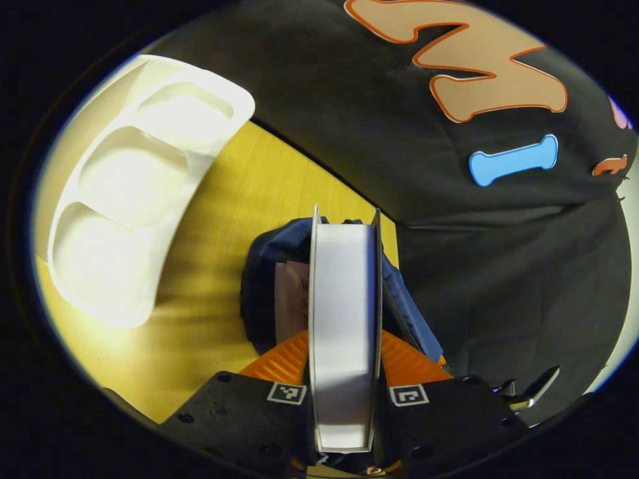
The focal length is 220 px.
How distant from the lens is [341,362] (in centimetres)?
9.9

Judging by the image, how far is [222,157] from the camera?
1.119 ft

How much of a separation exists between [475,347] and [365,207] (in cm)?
85.4

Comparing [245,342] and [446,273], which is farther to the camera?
[446,273]

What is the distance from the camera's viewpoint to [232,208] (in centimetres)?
34.7

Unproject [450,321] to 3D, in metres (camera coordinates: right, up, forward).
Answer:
(0.545, -0.403, 0.719)

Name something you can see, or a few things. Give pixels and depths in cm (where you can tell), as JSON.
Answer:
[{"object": "white bookshelf", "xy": [136, 179]}, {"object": "open blue schoolbag", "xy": [262, 279], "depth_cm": 30.5}, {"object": "book", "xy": [344, 319], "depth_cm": 10.8}, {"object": "yellow table", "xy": [222, 219], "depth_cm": 33.0}]

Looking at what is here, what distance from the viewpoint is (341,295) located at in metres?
0.113

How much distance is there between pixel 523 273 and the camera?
52.6cm

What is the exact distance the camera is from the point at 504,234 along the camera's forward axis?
0.579 metres

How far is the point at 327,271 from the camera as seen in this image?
0.118 metres

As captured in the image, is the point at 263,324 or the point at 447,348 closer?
the point at 263,324

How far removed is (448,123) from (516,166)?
24.8 cm

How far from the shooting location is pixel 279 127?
0.382 meters

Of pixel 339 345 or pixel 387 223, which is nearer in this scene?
pixel 339 345

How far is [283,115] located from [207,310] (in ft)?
1.334

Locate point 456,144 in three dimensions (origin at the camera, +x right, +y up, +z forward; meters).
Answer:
(0.278, 0.232, 0.336)

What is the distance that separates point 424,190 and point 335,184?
240mm
